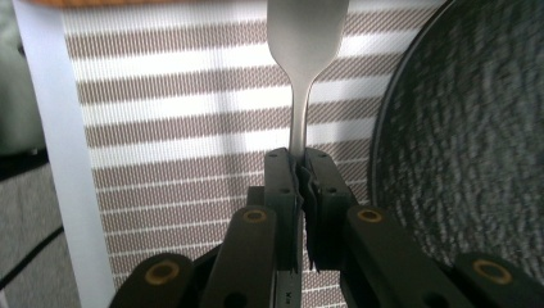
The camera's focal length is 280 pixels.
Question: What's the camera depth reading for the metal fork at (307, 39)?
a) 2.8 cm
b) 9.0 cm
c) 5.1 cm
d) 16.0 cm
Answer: b

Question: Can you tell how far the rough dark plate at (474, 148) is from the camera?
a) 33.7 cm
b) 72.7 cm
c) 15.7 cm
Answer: c

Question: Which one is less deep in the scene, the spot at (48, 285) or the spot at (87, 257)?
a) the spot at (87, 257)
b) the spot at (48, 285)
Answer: a

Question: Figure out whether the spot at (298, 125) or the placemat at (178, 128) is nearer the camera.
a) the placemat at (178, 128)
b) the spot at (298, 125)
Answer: b

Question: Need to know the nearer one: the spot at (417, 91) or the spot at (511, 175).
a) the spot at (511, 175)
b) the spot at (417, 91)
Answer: b

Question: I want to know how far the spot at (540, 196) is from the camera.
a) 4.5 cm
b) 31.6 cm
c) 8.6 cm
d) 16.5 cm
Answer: d

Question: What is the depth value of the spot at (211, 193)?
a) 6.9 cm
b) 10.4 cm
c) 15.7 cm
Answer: c

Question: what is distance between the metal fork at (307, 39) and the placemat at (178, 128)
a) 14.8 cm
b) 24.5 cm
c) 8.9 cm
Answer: c

